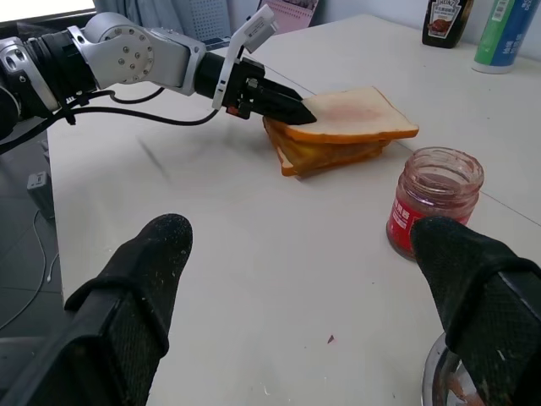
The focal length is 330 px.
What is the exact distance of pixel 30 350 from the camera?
0.349 meters

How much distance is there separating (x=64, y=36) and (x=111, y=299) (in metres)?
0.347

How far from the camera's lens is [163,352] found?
7.7cm

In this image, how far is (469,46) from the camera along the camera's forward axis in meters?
0.655

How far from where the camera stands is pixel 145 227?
90mm

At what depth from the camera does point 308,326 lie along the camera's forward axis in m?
0.243

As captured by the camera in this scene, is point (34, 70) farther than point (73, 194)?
No

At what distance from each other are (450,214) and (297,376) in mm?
160

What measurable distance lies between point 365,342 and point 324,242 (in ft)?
0.312

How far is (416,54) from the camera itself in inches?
25.16

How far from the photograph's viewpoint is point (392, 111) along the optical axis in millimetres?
393

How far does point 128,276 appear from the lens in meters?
0.067

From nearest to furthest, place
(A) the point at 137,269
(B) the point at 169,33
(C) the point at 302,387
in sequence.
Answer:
(A) the point at 137,269 → (C) the point at 302,387 → (B) the point at 169,33

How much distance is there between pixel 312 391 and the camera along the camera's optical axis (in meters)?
0.210

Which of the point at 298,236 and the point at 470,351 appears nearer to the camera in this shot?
the point at 470,351

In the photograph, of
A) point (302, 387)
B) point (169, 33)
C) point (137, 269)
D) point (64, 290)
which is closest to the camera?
point (137, 269)

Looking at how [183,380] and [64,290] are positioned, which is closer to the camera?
[183,380]

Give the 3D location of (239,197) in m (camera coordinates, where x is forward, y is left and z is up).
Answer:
(0.355, 0.027, 0.007)

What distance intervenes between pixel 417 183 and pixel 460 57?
0.521 metres

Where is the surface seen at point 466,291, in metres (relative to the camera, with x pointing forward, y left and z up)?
(0.072, -0.044, -0.019)

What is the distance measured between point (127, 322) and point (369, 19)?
0.968 meters

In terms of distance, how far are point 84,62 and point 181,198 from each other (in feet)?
0.525

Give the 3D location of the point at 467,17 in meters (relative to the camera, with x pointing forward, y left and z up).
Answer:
(0.611, -0.376, 0.348)
